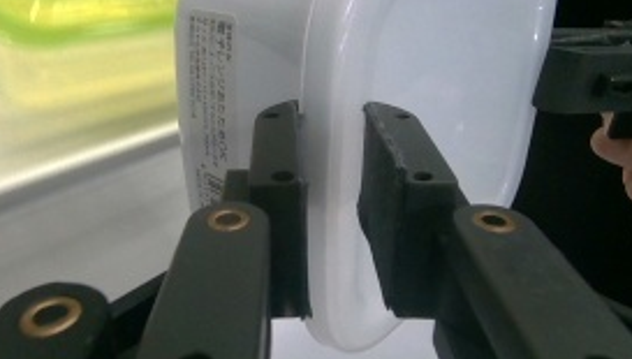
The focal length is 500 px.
From the viewpoint of this photo, point <84, 119> is 216 mm away.
The distance between the camera and point <292, 225> comes out to 85 mm.
The distance from the camera to point <466, 165> is 199 mm.
Seen from the camera, point <350, 121> lies at a depth of 118 mm.
Comparing how far point <38, 160> and point <348, 151> are from the camera, the nearer is point <348, 151>.
